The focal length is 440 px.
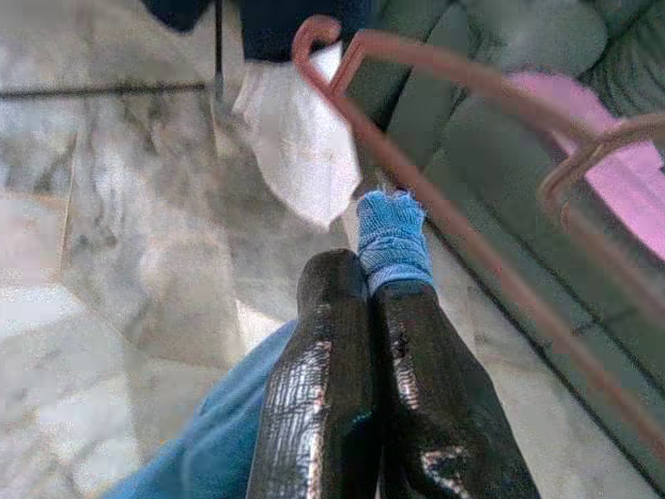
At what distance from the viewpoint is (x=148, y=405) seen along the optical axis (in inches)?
27.76

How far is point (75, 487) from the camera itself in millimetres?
608

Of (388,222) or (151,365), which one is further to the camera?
(151,365)

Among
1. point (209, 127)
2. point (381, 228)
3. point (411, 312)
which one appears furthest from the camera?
point (209, 127)

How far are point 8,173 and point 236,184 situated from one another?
0.45 m

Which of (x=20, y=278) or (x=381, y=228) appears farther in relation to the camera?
(x=20, y=278)

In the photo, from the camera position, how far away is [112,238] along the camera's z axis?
2.771 feet

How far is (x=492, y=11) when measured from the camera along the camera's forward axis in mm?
938

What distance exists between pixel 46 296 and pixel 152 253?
19.3 cm

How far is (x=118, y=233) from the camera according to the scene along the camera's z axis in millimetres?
854

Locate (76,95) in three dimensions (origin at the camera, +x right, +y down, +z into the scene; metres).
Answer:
(-0.606, -0.365, 1.016)

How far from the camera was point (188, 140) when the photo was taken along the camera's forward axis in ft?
3.54

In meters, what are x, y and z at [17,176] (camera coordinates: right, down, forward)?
(-0.616, -0.142, 0.840)

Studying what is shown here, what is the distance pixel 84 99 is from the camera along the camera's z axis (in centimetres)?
101.8

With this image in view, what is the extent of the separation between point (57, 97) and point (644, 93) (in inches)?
58.87

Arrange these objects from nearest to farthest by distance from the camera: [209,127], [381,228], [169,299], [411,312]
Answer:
1. [411,312]
2. [381,228]
3. [169,299]
4. [209,127]

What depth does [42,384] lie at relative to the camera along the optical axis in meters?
0.66

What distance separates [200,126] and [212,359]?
63.4 cm

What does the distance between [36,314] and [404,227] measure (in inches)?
31.95

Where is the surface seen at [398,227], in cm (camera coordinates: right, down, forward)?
(1.5, -0.5, 9.6)

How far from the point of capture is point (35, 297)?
0.73 metres

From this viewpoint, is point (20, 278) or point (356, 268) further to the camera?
point (20, 278)

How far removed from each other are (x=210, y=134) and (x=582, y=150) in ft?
3.49
